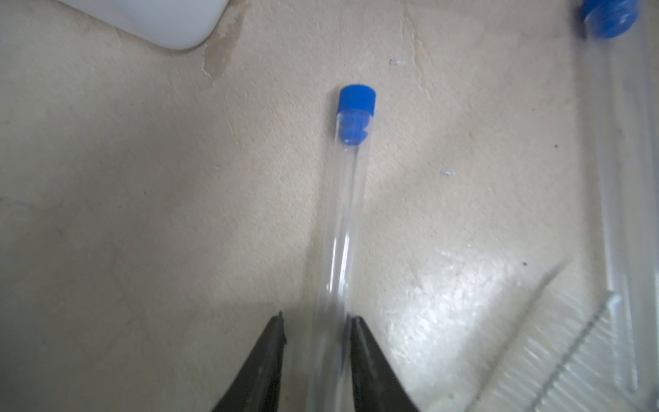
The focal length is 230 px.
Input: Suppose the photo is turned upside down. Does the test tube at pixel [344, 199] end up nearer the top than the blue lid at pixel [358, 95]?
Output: yes
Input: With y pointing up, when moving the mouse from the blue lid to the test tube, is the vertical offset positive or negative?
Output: negative
